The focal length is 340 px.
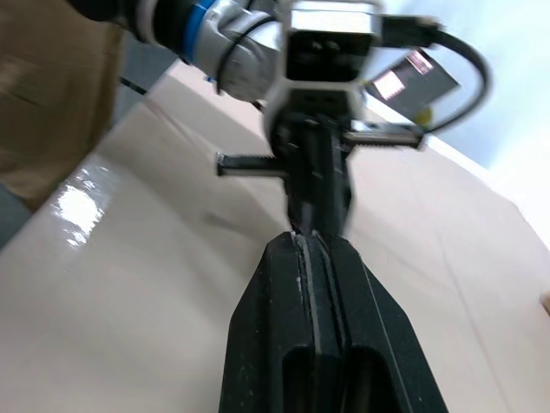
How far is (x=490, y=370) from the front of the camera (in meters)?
0.323

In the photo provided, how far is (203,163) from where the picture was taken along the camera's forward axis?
0.304 m

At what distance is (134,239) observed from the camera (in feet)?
0.706

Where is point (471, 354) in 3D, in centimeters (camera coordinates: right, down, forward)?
(18.8, 14.2, 32.3)

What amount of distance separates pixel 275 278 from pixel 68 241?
0.171 meters

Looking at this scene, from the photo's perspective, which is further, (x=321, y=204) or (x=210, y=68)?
(x=210, y=68)

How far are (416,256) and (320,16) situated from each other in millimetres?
316

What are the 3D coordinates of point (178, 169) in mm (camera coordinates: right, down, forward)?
(-80, -31, 281)

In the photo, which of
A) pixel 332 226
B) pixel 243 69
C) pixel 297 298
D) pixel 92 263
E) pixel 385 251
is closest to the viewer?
pixel 297 298

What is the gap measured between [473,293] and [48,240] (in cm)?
43.5

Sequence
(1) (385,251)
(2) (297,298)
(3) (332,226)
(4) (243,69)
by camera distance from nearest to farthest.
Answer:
1. (2) (297,298)
2. (3) (332,226)
3. (4) (243,69)
4. (1) (385,251)

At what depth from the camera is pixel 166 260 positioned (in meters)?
0.217

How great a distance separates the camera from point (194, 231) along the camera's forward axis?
0.245 m

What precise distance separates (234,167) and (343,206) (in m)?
0.080

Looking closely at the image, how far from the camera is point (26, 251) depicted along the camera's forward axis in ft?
0.573

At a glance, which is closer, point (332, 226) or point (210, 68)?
point (332, 226)

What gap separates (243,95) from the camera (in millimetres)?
278

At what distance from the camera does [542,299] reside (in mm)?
507

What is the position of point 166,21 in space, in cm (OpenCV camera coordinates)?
(-8.4, -14.4, 26.0)

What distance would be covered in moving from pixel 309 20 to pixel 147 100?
0.223 meters

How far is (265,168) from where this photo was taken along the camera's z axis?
210 millimetres

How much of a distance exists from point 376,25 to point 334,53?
0.021 metres

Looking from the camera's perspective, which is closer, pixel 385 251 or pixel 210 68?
pixel 210 68
